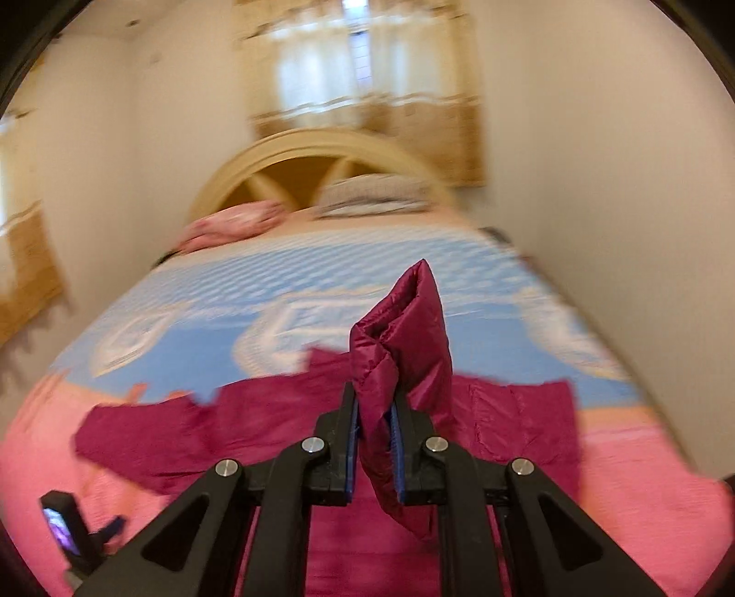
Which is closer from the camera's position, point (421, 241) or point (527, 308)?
point (527, 308)

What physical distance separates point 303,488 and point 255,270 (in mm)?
973

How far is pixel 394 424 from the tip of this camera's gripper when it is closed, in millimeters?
41

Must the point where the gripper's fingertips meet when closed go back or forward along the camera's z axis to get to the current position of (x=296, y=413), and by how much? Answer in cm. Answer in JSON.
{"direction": "forward", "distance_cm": 25.2}

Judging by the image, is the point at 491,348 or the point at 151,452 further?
the point at 491,348

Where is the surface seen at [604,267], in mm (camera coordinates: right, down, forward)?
(1280, -259, 1121)

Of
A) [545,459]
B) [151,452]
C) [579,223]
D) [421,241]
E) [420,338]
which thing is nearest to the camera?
[420,338]

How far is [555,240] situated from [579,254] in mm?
276

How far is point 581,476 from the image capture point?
0.784 feet

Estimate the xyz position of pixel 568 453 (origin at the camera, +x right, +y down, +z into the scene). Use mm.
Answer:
(249, 173, 255)

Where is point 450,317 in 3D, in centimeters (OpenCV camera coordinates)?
(17.6, 0.4, 59.2)

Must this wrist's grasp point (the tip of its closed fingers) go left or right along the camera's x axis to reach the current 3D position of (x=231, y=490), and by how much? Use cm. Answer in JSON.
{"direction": "left", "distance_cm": 3.6}

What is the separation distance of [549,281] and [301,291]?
5.831ft

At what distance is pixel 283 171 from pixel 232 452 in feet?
5.67

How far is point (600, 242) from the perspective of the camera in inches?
44.17

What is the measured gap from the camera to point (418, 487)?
0.06 metres

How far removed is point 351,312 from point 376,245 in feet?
1.53

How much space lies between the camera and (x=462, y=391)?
38.1 cm

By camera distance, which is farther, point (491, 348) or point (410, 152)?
point (410, 152)

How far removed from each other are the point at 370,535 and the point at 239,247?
1.30 m

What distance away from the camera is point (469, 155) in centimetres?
151.2

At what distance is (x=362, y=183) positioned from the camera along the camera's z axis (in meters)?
1.48

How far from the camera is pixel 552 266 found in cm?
166.9

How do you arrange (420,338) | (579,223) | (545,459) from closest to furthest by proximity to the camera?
(420,338)
(545,459)
(579,223)

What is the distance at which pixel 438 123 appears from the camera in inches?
56.60

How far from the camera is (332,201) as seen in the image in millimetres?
1464

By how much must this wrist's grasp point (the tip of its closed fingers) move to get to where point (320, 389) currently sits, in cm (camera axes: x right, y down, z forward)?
(-7.5, 7.6, 28.5)
